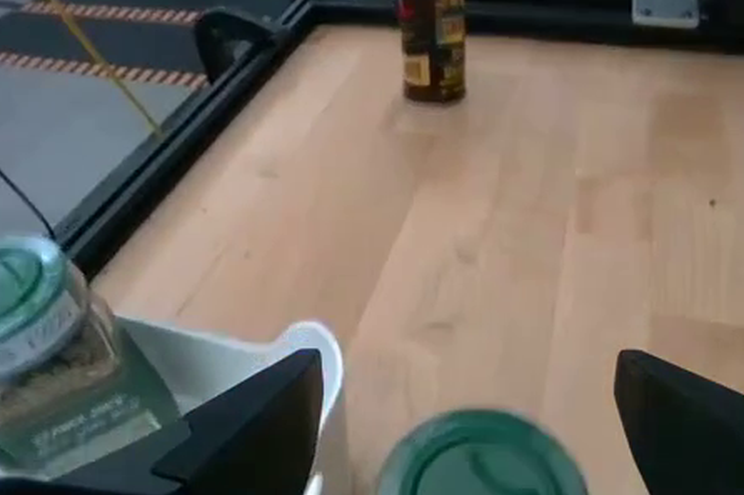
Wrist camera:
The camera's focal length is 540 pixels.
### Fingertips to the green-lidded spice jar at (5, 330): how far, in centimetres?
12.2

